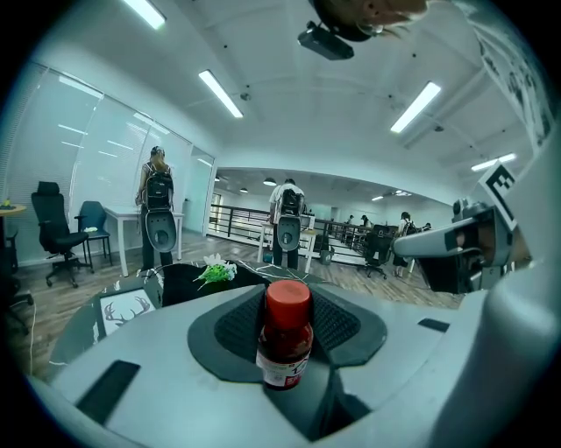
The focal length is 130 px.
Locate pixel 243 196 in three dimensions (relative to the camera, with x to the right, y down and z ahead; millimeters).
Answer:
(-1646, -1049, 5188)

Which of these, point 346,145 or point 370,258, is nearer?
point 370,258

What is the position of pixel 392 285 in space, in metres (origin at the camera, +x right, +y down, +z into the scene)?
(2.021, 1.190, 1.919)

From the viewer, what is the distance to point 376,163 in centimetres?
278.9

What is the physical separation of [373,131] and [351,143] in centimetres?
78.8

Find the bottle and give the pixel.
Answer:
(284, 340)

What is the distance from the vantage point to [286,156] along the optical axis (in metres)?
3.170

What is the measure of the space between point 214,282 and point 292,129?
384.5 centimetres

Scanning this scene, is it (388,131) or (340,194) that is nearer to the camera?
(388,131)

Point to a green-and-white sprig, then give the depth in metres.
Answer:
(215, 272), 0.392 metres

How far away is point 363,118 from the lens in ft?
8.086

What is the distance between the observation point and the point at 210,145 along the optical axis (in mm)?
3028

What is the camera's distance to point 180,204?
2576mm

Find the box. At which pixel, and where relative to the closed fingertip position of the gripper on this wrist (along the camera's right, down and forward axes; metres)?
[186,282], offset (-0.280, 0.115, 0.192)

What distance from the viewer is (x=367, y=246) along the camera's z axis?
7.733 ft

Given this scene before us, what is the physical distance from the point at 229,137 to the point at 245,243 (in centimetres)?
320.1

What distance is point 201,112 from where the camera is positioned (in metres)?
2.341

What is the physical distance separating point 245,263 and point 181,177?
3.063 metres

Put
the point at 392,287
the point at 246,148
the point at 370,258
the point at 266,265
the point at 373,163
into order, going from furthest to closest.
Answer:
1. the point at 246,148
2. the point at 373,163
3. the point at 370,258
4. the point at 392,287
5. the point at 266,265

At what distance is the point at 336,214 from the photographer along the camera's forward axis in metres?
4.780
